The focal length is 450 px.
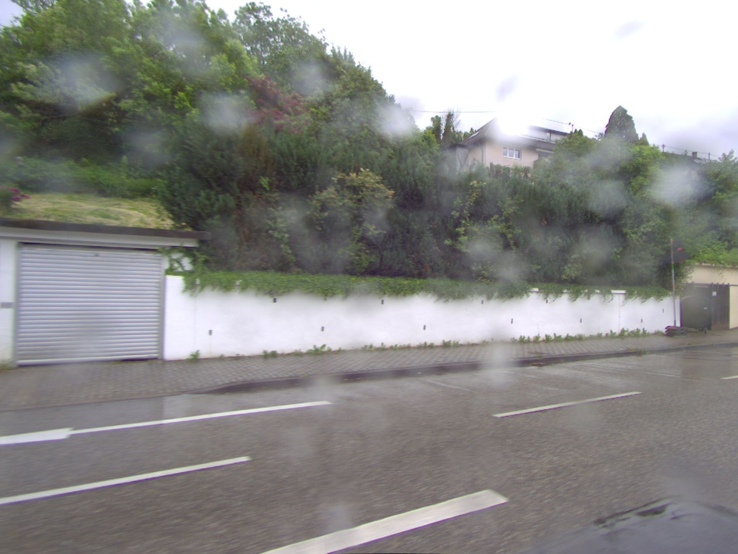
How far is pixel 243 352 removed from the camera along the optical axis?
1009 centimetres

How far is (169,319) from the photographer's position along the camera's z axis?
951 centimetres

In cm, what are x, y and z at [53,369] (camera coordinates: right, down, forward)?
(-577, 164, 868)

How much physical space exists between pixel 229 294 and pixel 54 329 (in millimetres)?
3119

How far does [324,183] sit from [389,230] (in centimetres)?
207

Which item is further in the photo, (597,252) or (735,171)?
(735,171)

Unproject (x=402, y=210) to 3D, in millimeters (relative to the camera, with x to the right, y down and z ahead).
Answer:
(919, -1740, 12305)

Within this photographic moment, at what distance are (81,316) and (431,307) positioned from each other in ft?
25.9

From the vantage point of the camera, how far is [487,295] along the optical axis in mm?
13139

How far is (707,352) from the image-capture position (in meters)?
11.5

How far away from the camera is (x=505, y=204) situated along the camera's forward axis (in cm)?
1358

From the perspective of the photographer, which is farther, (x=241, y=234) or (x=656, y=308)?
(x=656, y=308)

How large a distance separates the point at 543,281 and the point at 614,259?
3.85m

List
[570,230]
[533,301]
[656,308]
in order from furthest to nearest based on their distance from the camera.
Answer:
[656,308], [570,230], [533,301]

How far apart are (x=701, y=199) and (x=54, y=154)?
36457mm

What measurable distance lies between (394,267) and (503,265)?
12.6 feet

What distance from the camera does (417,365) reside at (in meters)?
12.2

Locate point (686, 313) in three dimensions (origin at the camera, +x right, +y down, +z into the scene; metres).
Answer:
(12.87, 1.43, 17.67)

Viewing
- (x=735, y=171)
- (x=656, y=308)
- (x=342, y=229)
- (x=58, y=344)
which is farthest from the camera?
(x=735, y=171)

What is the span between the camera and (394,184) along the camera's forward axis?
12.0m

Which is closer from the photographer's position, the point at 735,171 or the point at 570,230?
the point at 570,230

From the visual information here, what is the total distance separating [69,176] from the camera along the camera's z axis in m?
19.5

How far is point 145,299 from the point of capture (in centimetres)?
950
